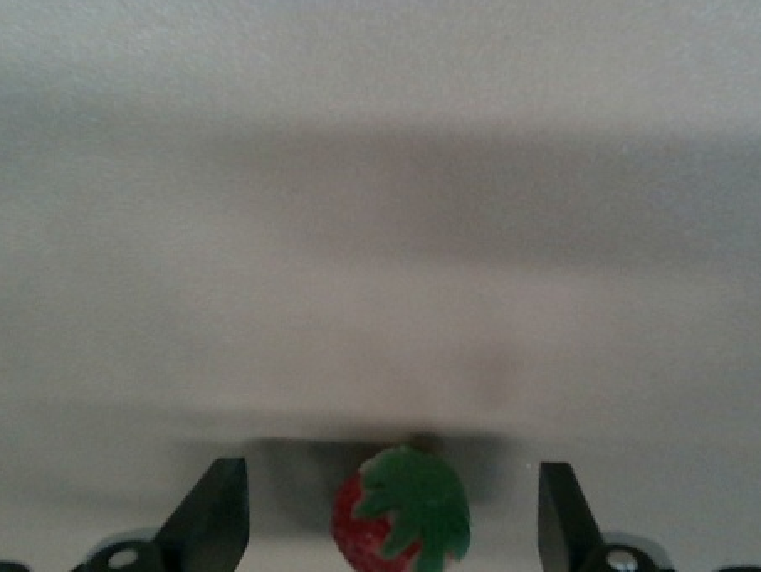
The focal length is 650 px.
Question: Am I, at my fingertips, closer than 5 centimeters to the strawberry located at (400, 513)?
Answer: yes

